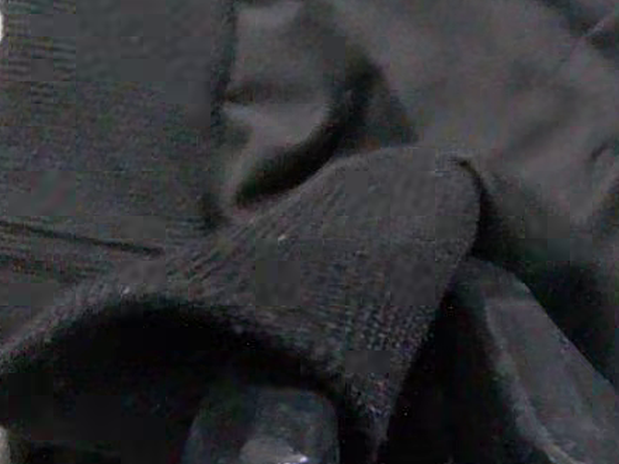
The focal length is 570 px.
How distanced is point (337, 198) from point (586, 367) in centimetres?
3.7

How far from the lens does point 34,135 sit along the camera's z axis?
9.9 cm

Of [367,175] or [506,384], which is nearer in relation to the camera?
[506,384]

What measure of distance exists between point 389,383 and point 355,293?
0.01 metres

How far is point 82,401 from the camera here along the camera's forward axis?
7.3cm

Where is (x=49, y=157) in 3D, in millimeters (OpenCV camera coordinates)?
(-44, -12, 98)

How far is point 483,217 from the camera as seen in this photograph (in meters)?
0.09

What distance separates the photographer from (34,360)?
67 mm

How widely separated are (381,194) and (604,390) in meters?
0.04

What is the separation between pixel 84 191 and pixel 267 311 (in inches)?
2.12

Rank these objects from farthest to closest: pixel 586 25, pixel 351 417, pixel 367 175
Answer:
pixel 586 25
pixel 367 175
pixel 351 417

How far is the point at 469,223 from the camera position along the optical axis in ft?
0.28

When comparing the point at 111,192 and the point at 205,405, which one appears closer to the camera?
the point at 205,405

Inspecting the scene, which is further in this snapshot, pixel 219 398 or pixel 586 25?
pixel 586 25

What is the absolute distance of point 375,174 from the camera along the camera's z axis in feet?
0.27

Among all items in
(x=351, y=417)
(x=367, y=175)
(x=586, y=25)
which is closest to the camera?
(x=351, y=417)

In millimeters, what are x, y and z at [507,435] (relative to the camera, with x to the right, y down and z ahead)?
(21, 21, 58)

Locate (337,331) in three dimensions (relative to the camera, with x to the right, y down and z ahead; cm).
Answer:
(0.3, 1.1, 6.0)

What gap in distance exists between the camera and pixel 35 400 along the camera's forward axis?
0.07 meters

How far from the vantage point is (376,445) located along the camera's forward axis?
60mm

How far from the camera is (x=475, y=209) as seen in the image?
0.289 feet

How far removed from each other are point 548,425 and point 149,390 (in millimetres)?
46
